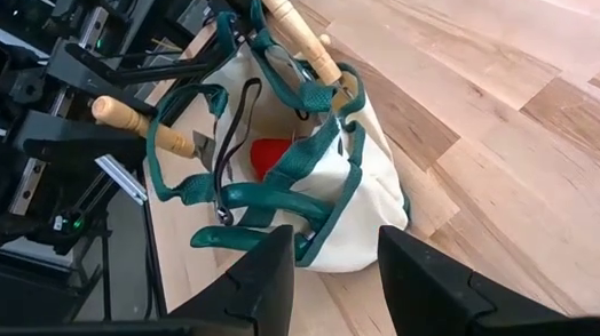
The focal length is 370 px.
[INFO] the wooden handle at column 112, row 112 depth along approach from the jaw tips: 0.140 metres
[INFO] the bag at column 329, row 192 distance along gripper axis: 0.118 metres
[INFO] finger alignment to the wooden handle at column 112, row 112: 0.136 metres left / 0.010 metres up
